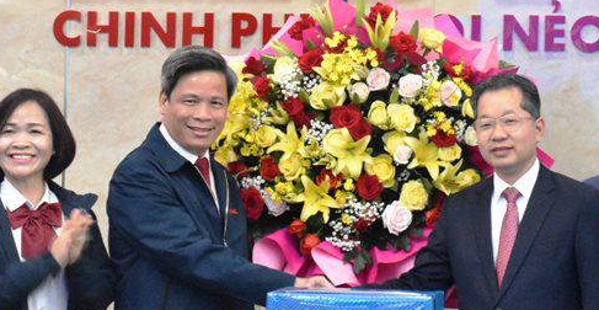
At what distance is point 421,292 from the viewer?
115 inches

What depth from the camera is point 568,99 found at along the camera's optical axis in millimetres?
5014

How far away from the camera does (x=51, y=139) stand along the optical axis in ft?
11.9

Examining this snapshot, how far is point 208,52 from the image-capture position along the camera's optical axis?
3.69 meters

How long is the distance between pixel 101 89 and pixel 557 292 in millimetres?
2520

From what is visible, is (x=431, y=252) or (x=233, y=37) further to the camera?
(x=233, y=37)

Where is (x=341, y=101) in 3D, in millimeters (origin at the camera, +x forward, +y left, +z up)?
(3715, -122, 156)

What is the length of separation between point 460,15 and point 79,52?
155 centimetres

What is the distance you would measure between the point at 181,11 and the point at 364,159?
175 cm

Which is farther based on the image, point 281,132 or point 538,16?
point 538,16

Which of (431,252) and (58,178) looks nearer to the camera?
(431,252)

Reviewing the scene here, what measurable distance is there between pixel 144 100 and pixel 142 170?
1.67 metres

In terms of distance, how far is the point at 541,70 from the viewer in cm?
501

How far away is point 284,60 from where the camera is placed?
3777 mm

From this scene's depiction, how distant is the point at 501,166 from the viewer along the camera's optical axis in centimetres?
339

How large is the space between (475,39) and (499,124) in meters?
1.71

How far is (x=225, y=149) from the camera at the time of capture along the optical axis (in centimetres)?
386

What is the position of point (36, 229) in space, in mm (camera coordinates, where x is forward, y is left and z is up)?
(3548, 713, -201)

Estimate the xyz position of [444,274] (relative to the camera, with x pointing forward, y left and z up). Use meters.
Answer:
(3.51, -0.40, -0.33)

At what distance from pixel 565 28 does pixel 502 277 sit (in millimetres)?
1938

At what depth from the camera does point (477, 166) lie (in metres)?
3.79
